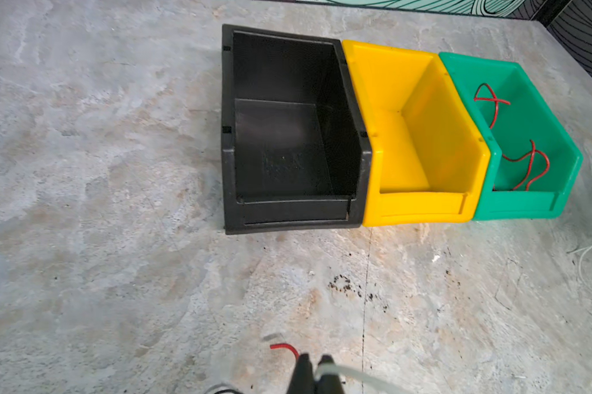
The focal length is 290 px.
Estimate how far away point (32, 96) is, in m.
0.285
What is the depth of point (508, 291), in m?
0.300
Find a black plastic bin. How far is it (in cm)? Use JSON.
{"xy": [295, 141], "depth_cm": 32.7}
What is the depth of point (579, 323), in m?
0.301
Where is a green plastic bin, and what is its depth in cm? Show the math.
Position in the image: (525, 121)
Endpoints: (501, 61), (534, 218)
Size in the image = √((534 − 501)² + (218 − 61)²) = 160 px
Real size ≈ 18.4 cm
Distance from the camera = focal length × real size / size in the image = 290 × 18.4 / 160 = 33.4 cm
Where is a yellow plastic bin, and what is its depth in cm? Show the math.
Position in the image: (430, 151)
Endpoints: (410, 50), (430, 222)
Size in the image = √((430 − 410)² + (222 − 50)²) = 173 px
Real size ≈ 18.1 cm
Distance from the camera = focal length × real size / size in the image = 290 × 18.1 / 173 = 30.3 cm
